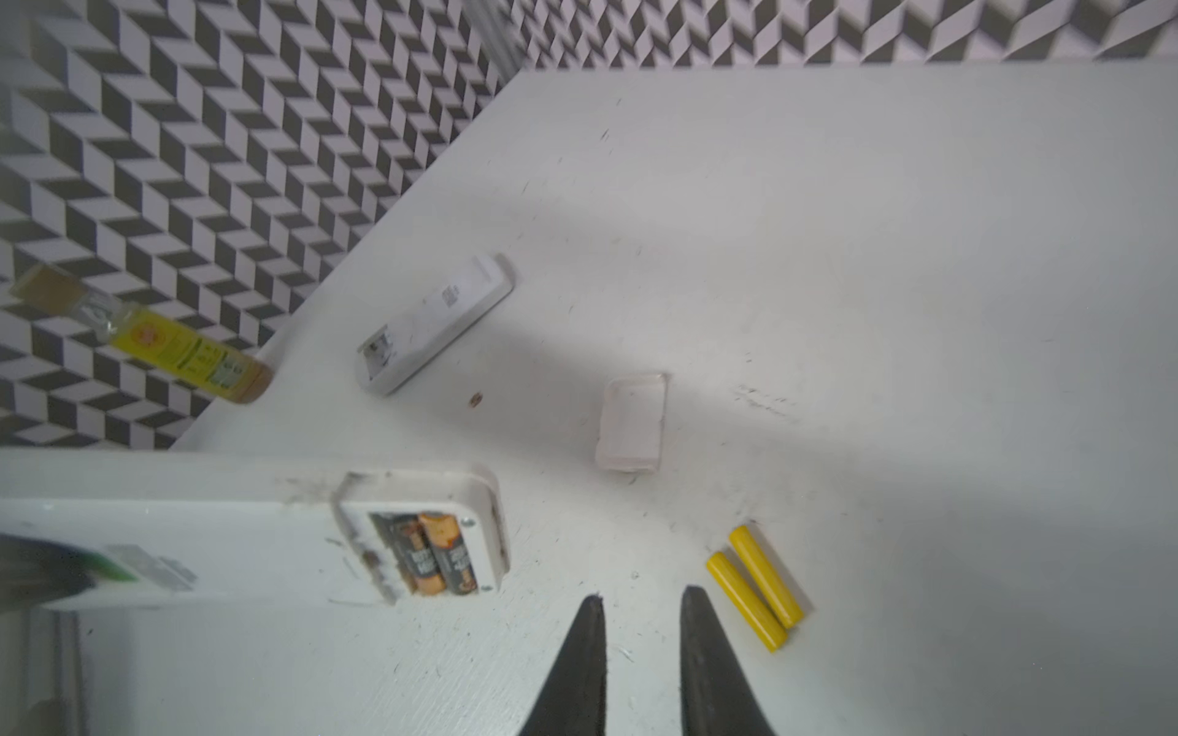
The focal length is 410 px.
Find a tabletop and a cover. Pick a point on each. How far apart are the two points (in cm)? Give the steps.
Tabletop: at (892, 255), depth ≈ 24.8 cm
Cover: at (633, 421), depth ≈ 25.1 cm
Gap in the image plane ≈ 18.2 cm
Depth gap = 25.1 - 24.8 = 0.3 cm
Distance = sqrt(gap in the image plane^2 + depth gap^2) = sqrt(18.2^2 + 0.3^2) = 18.2 cm
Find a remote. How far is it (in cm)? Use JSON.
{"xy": [255, 528], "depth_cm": 10.1}
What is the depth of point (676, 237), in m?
0.32
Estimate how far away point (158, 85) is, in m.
0.40
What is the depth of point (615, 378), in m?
0.27
